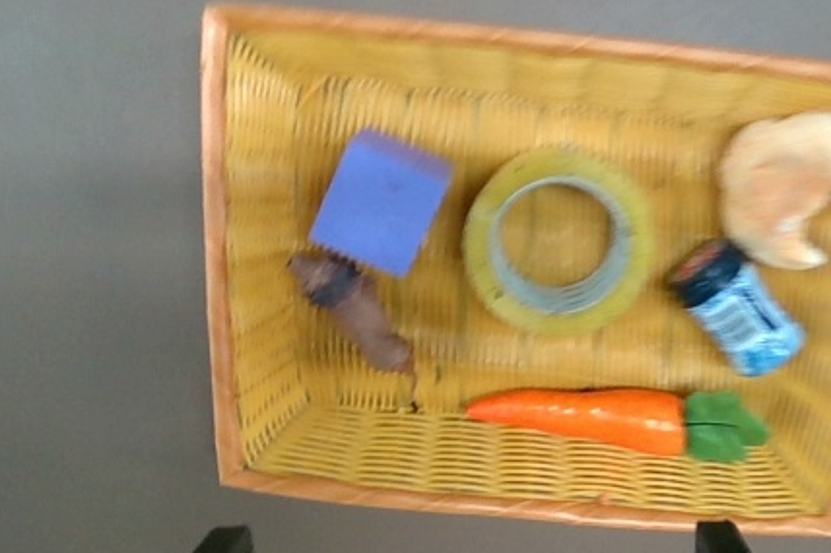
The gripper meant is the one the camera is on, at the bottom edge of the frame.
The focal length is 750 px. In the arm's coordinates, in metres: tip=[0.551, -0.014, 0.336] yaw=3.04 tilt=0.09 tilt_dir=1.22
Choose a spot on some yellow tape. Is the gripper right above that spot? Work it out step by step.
Yellow tape: at (575, 307)
Going straight down, the gripper lands at: (515, 251)
Offset right in the image ≈ 0.037 m
Offset up in the image ≈ -0.028 m
Image right, in the arm's axes = (cos(yaw), sin(yaw)) = (cos(3.04), sin(3.04)) = (-0.995, 0.101)
Image up, in the arm's axes = (-sin(yaw), cos(yaw)) = (-0.101, -0.995)
Move = offset right · image right + offset up · image up = 0.037 · (-0.995, 0.101) + (-0.028) · (-0.101, -0.995) = (-0.034, 0.032) m
Goal = tip + move = (0.551, -0.014) + (-0.034, 0.032) = (0.517, 0.018) m
Distance to move = √((-0.034)² + 0.032²) = 0.047 m
Lined up (within 0.02 m)? 0.047 ≥ 0.02, so no
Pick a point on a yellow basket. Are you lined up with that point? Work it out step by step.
Yellow basket: at (321, 427)
Going straight down, the gripper lands at: (515, 251)
Offset right in the image ≈ -0.127 m
Offset up in the image ≈ -0.110 m
Image right, in the arm's axes = (cos(yaw), sin(yaw)) = (cos(3.04), sin(3.04)) = (-0.995, 0.101)
Image up, in the arm's axes = (-sin(yaw), cos(yaw)) = (-0.101, -0.995)
Move = offset right · image right + offset up · image up = -0.127 · (-0.995, 0.101) + (-0.110) · (-0.101, -0.995) = (0.137, 0.097) m
Goal = tip + move = (0.551, -0.014) + (0.137, 0.097) = (0.688, 0.083) m
Distance to move = √(0.137² + 0.097²) = 0.168 m
Lined up (within 0.02 m)? 0.168 ≥ 0.02, so no
